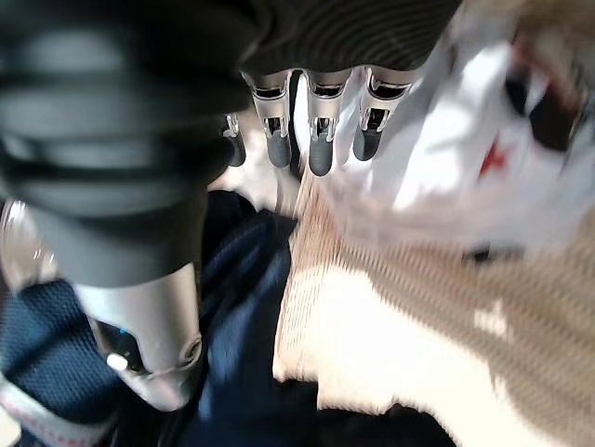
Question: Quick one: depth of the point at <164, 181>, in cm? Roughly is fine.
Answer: 5 centimetres

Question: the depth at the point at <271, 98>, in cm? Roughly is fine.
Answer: 12 centimetres

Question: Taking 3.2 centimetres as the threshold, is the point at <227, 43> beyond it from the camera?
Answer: Yes

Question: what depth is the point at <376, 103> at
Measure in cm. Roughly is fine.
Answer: 12 centimetres

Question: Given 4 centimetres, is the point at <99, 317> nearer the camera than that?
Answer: No

